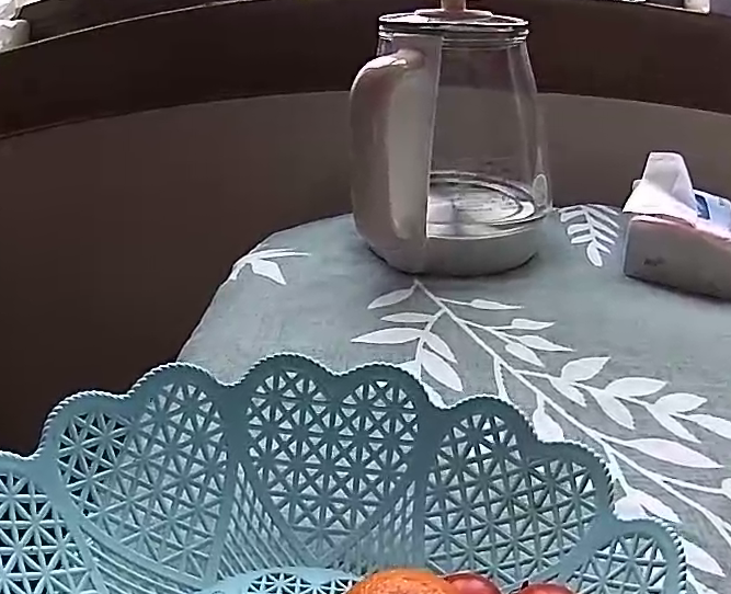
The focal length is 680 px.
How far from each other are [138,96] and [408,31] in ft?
1.340

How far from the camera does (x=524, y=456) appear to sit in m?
0.232

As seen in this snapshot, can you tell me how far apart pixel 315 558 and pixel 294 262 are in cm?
29.5

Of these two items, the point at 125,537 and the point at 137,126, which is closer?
the point at 125,537

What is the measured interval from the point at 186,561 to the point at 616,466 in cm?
19.1

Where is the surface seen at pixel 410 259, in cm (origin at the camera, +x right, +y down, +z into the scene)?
(3.3, -2.8, 49.4)

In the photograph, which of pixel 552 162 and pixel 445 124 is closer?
pixel 445 124

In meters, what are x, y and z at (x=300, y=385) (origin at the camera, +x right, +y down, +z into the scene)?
(-0.025, 0.034, 0.256)

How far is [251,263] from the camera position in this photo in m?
0.530

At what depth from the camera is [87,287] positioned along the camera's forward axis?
82.3 cm

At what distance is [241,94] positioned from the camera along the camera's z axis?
728mm

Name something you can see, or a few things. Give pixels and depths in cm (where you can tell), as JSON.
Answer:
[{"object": "tissue pack", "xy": [683, 246], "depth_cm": 46.3}, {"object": "light blue lattice basket", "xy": [129, 530], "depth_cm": 21.2}, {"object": "glass kettle", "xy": [453, 147]}]

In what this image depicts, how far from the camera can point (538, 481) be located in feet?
0.743

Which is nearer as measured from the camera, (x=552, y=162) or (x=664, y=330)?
(x=664, y=330)

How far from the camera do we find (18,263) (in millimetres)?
816

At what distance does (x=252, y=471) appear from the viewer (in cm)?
24.3

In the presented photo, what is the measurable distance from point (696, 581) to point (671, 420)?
110mm

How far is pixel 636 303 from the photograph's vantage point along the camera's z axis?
0.440 metres
